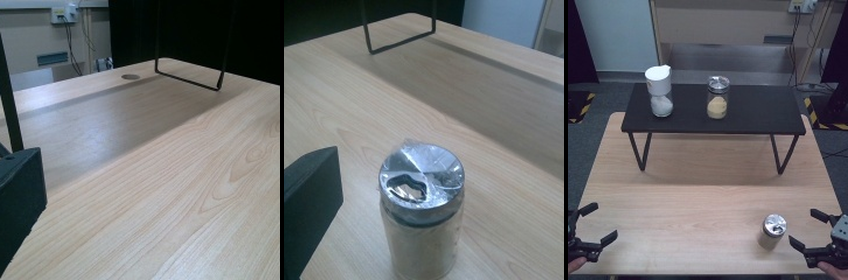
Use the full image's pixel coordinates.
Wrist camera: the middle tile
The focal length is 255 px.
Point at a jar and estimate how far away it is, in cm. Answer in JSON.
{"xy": [422, 210], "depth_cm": 16.3}
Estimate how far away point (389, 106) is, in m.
0.418
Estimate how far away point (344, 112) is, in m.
0.403
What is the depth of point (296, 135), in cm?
36.1
